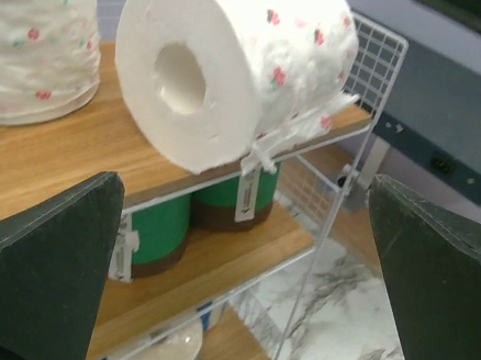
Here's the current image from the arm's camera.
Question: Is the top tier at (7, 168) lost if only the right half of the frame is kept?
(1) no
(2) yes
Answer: (2)

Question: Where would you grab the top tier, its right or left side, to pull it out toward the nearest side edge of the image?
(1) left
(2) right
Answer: (1)

